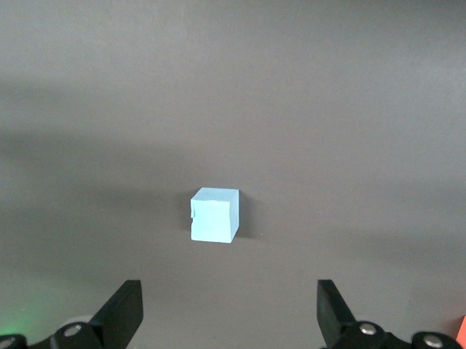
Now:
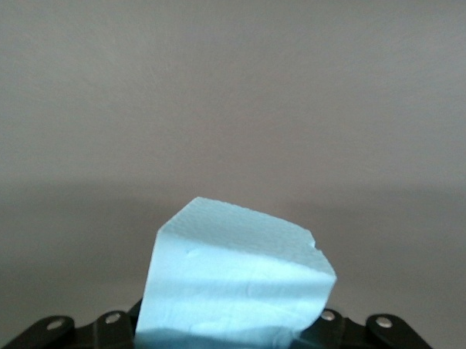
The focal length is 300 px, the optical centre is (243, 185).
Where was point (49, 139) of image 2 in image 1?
[131, 116]
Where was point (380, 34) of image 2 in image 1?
[352, 68]
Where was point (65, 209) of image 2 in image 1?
[137, 162]
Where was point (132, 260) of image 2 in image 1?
[175, 199]
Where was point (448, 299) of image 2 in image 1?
[382, 252]
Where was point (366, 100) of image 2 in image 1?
[338, 111]
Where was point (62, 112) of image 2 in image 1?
[140, 99]
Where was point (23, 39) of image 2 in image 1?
[122, 52]
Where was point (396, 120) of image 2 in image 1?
[357, 127]
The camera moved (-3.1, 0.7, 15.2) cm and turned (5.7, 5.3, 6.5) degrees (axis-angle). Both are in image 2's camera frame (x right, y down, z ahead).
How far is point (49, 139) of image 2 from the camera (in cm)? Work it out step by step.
Match in image 1: (131, 116)
Lens distortion: small
Corrected for the turn = (131, 116) rotated by (-5.7, -5.3, -6.5) degrees = (95, 160)
Disparity in x = 95 - 49 = 46 px
Pixels from centre = 95 - 243 = -148 px
Depth = (focal length * move right - pixels from centre * move ahead) / disparity = (300 * (-3.1) - (-148) * 15.2) / 46 = (-930 - (-2249.6)) / 46 = 1319.6 / 46 = 28.7 cm
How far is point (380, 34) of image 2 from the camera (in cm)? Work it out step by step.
Match in image 1: (352, 68)
Lens distortion: small
Corrected for the turn = (352, 68) rotated by (-5.7, -5.3, -6.5) degrees = (307, 94)
Disparity in x = 307 - 380 = -73 px
Pixels from centre = 307 - 243 = 64 px
Depth = (focal length * move right - pixels from centre * move ahead) / disparity = (300 * (-3.1) - 64 * 15.2) / (-73) = (-930 - 972.8) / (-73) = -1902.8 / (-73) = 26.1 cm
